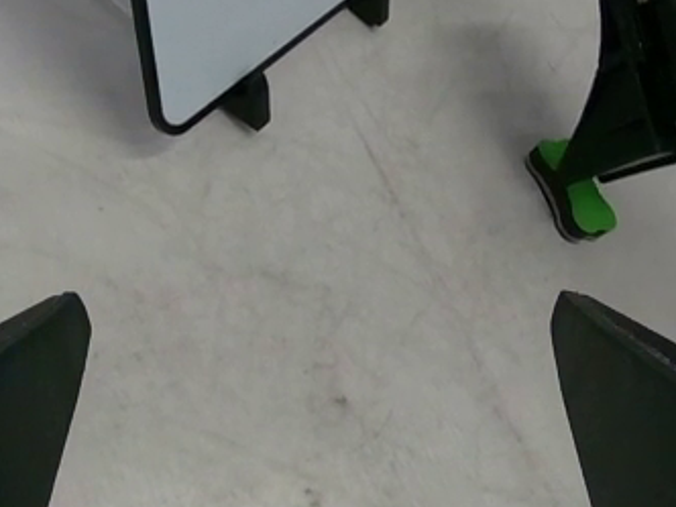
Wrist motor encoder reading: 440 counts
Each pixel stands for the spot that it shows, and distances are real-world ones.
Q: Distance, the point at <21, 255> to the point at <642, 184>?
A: 45.5 cm
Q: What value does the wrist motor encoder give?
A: 440 counts
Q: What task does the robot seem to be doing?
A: Possibly wiping a small whiteboard
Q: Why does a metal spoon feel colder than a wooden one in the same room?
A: Metal conducts heat away from your hand faster than wood does.
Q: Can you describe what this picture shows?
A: A pale, scuffed surface is seen between two dark gripper fingers, with part of a black-edged white board at the top and a green and black object by a black device on the right.
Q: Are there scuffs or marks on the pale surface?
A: Yes, there are.
